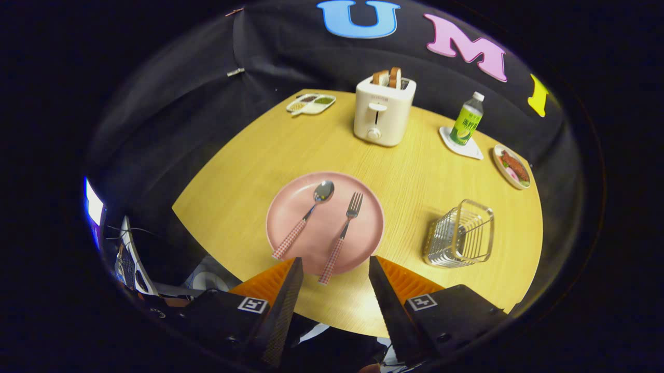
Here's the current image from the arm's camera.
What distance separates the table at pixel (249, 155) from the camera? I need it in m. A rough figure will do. Depth: 0.43 metres.
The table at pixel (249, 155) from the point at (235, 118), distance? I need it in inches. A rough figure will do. About 24 inches, straight-line.
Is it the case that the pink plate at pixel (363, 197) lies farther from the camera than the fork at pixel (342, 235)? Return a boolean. True
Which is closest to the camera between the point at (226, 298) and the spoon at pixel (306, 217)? Should be the point at (226, 298).
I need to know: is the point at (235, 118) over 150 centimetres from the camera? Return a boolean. False
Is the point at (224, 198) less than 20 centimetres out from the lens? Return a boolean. False
